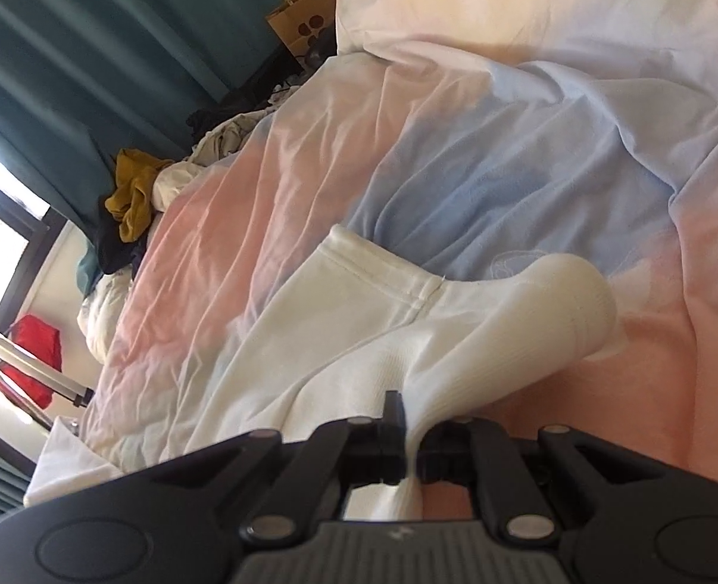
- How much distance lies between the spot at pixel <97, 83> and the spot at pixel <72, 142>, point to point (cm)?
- 22.9 centimetres.
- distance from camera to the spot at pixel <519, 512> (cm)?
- 5.9 centimetres.
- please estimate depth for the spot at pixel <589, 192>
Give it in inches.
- 8.6 inches.
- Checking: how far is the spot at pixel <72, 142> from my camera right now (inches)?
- 46.8 inches.
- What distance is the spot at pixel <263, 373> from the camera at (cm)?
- 26.1 centimetres.
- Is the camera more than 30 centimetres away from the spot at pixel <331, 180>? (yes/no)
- Yes.
